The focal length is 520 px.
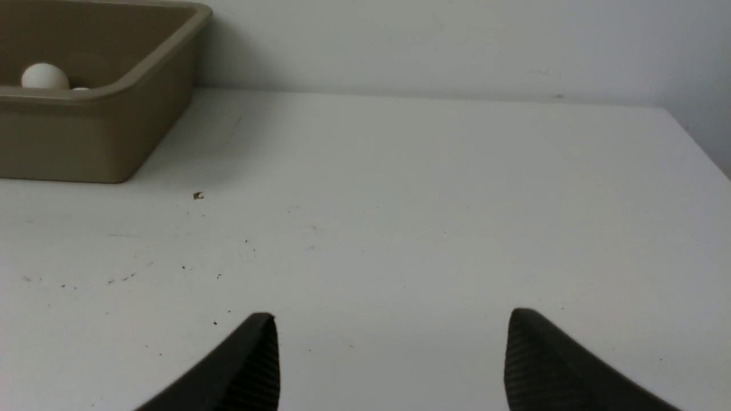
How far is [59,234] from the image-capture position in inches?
15.07

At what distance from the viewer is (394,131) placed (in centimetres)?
52.9

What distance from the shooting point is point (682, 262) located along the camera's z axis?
1.243 feet

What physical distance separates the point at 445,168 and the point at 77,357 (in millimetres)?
317

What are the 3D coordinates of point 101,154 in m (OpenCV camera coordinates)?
(-0.218, -0.048, 0.412)

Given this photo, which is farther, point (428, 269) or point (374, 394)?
point (428, 269)

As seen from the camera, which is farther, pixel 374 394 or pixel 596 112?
pixel 596 112

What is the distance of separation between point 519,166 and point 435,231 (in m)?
0.132

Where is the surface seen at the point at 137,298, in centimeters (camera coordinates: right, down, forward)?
(-15.2, 5.4, 33.2)

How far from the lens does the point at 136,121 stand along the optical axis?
16.39 inches

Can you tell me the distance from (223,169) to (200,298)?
16.4 cm

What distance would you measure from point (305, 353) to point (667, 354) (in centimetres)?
21.3

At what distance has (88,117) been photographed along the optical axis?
0.378 metres

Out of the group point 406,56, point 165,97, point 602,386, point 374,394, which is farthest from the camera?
point 406,56

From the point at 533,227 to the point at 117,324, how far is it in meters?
0.298

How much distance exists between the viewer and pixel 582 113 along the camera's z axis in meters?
0.576

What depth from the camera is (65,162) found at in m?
0.421

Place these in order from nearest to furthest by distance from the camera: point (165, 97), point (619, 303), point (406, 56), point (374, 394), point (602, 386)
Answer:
1. point (602, 386)
2. point (374, 394)
3. point (619, 303)
4. point (165, 97)
5. point (406, 56)

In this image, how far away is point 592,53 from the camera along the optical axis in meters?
0.552

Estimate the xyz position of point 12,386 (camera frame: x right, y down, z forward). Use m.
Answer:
(-0.194, 0.092, 0.276)

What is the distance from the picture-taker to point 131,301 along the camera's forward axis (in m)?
0.330

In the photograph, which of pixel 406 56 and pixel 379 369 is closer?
pixel 379 369

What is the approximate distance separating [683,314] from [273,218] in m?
0.293
